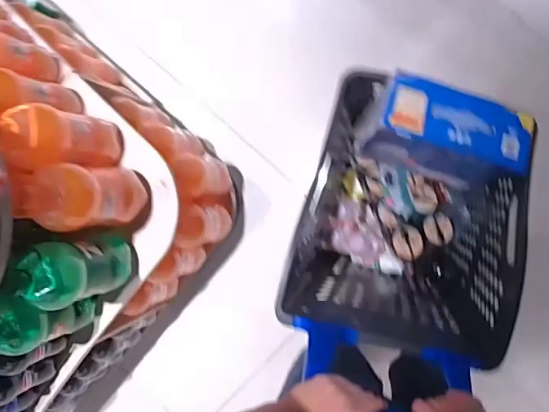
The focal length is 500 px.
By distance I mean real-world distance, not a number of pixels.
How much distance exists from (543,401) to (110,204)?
1.277 metres

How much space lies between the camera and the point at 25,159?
24.81 inches

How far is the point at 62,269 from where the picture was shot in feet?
2.255

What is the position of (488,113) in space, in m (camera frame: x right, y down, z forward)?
(0.361, -0.159, 0.787)

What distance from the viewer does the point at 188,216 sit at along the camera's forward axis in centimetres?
108.1

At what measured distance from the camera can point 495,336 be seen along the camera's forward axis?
75.6 centimetres

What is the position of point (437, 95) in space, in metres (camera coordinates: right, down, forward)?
(0.269, -0.184, 0.790)

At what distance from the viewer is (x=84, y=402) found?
1.376 meters

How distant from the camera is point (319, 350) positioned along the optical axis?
718 millimetres

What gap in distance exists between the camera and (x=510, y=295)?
75.4cm

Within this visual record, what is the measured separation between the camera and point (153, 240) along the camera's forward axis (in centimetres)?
91.4

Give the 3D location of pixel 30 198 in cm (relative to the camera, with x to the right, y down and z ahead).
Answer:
(-33.7, -1.1, 63.7)

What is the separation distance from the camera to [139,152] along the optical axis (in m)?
0.923
